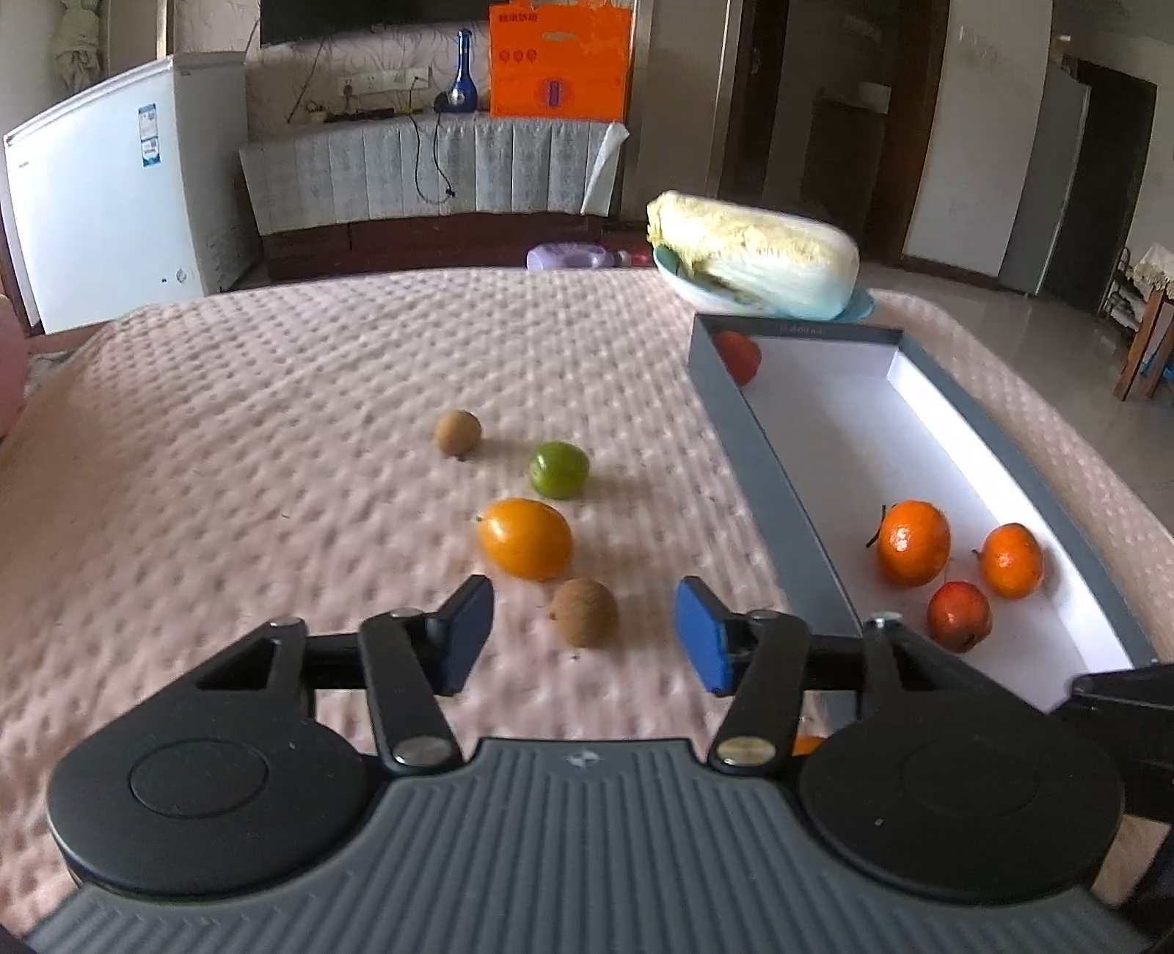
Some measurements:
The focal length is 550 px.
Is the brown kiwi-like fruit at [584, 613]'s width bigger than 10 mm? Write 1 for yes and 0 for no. 1
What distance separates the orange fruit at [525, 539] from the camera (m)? ~0.21 m
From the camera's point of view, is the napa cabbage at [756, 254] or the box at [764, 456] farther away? the napa cabbage
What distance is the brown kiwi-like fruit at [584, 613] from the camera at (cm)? ~19 cm
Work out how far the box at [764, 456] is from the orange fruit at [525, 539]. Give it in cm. ~11 cm
